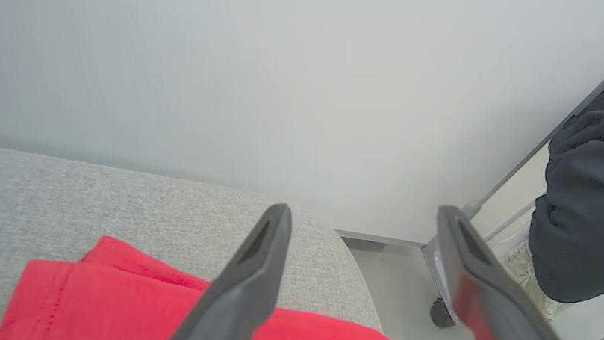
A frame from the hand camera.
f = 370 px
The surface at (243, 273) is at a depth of 8.4 cm.
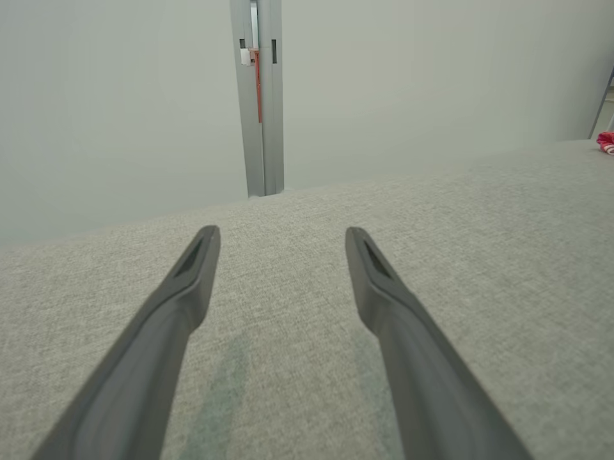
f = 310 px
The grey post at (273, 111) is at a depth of 53.2 cm.
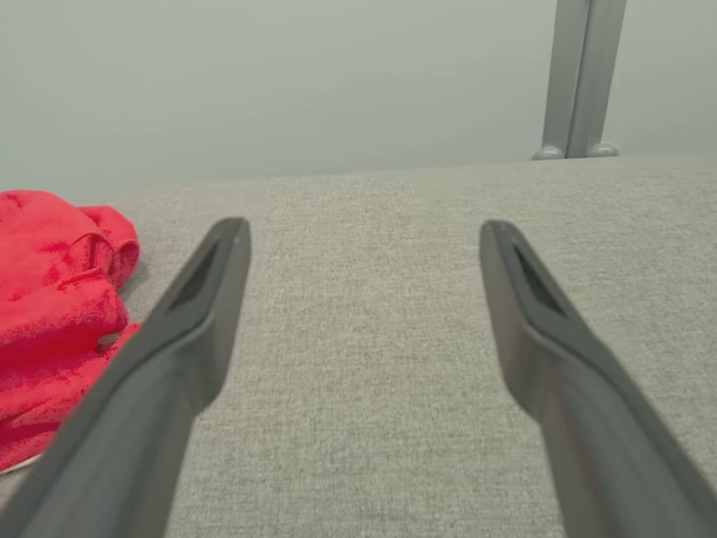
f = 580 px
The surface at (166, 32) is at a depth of 61.8 cm.
